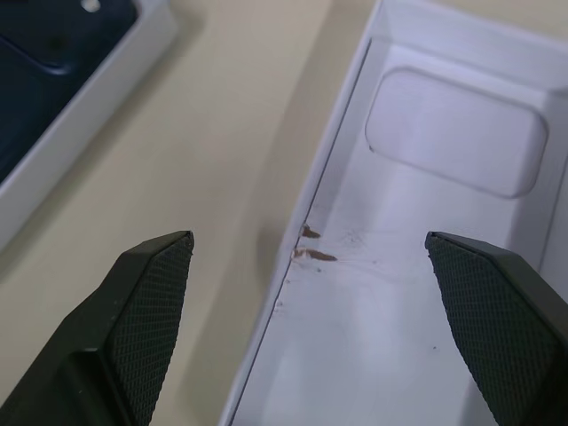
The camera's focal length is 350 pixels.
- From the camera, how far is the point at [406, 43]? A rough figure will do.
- 6 inches.
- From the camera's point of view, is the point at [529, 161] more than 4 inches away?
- Yep.
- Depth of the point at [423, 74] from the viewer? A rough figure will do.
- 6 inches.
